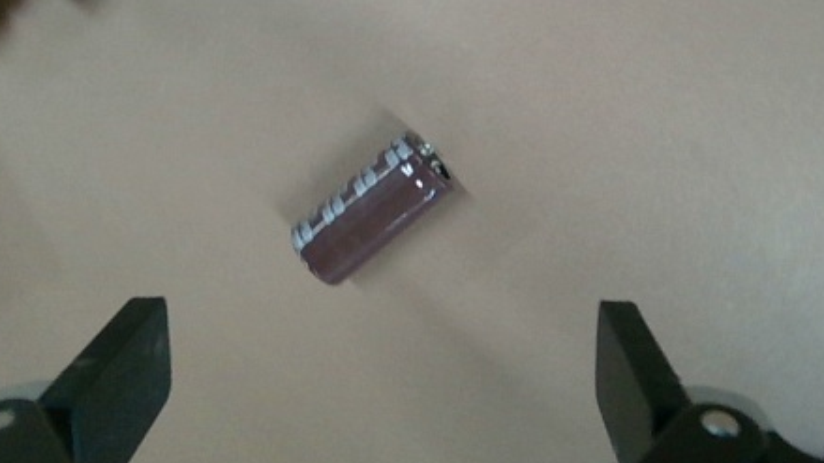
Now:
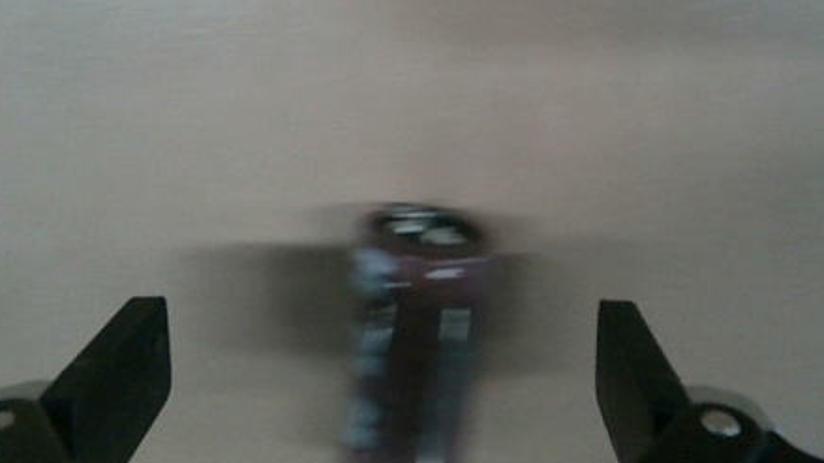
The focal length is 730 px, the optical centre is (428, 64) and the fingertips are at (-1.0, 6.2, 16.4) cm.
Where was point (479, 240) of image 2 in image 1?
[448, 179]
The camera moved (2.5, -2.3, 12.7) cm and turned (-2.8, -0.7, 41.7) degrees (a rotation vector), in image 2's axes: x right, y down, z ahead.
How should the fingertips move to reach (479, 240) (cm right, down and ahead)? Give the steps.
In image 1: (448, 179)
Lens distortion: small
Without the rotation = (448, 179) rotated by (2.8, 0.7, -41.7) degrees = (515, 101)
Disparity in y = 101 - 240 = -139 px
Pixels from centre = 101 - 64 = 37 px
Depth = (focal length · move down - pixels from centre · move ahead) / disparity = (730 · (-2.3) - 37 · 12.7) / (-139) = (-1679 - 469.9) / (-139) = -2148.9 / (-139) = 15.5 cm
Right of the camera = (x - centre x) · depth / focal length = (479 - 428) · 15.5 / 730 = 1.1 cm
Down from the camera = (y - centre y) · depth / focal length = (240 - 64) · 15.5 / 730 = 3.7 cm
Offset = (right, down, depth) - fingertips = (1.1, 3.7, 15.5) - (-1.0, 6.2, 16.4) = (2.1, -2.5, -0.9) cm
Between the fingers? no
